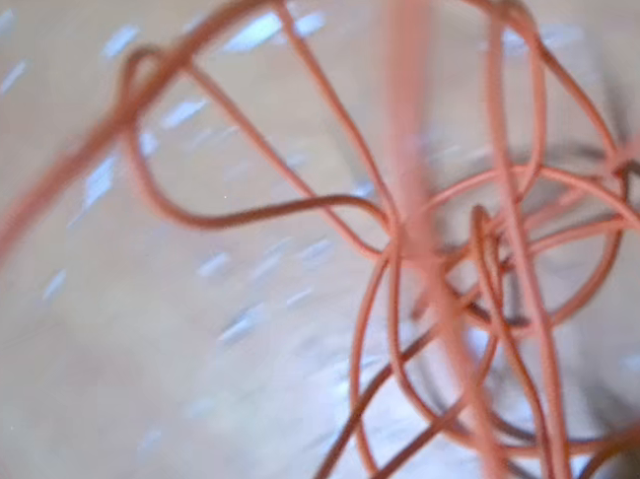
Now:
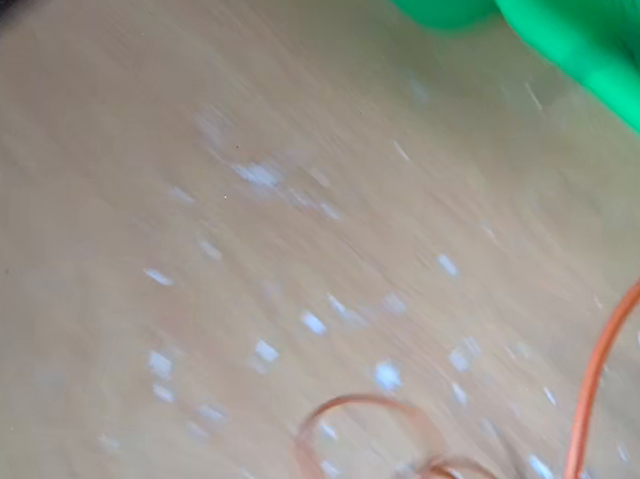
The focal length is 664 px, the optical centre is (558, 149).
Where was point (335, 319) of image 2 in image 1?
out of view
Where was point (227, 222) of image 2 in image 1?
out of view
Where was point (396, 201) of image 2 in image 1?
out of view
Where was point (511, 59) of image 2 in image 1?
out of view
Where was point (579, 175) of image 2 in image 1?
out of view
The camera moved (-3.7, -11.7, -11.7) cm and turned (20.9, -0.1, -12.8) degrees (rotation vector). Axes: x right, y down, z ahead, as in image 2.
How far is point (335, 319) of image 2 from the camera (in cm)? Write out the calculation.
Match in image 1: out of view, so can't triangulate
Depth by eye ~ 32.0 cm
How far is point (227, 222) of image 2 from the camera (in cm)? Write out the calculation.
Match in image 1: out of view, so can't triangulate
Depth by eye ~ 36.8 cm
